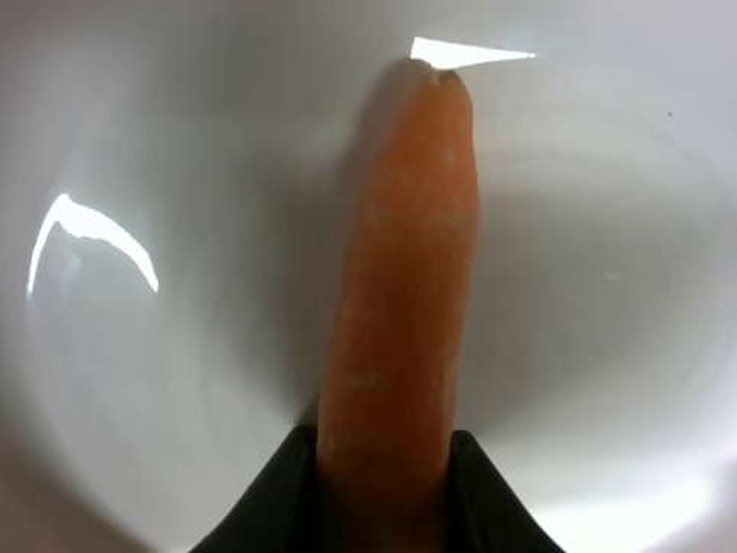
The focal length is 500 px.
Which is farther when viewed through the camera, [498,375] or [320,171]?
[498,375]

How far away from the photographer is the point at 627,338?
0.314ft

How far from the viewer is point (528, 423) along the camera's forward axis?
0.345 ft

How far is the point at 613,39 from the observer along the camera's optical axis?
0.069 m

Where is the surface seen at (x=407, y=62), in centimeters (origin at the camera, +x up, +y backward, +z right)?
(3.1, -7.1, 0.6)

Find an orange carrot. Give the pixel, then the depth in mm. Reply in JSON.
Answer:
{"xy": [403, 263], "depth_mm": 75}

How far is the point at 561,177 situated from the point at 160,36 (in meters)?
0.061

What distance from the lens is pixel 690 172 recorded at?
0.079 metres

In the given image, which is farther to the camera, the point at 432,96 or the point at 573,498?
the point at 573,498

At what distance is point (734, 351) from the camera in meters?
0.099

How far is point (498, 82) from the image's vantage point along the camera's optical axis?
7.3 centimetres

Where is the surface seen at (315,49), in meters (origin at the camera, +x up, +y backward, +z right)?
(0.031, -0.068, -0.007)

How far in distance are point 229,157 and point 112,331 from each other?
35mm

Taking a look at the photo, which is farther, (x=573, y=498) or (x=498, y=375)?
(x=573, y=498)

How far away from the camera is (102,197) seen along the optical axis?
0.072 meters

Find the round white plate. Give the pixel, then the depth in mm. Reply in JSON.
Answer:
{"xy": [118, 383], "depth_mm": 87}

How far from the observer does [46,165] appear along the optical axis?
0.068 m

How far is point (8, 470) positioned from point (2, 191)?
5.0cm

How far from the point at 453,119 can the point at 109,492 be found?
0.094m
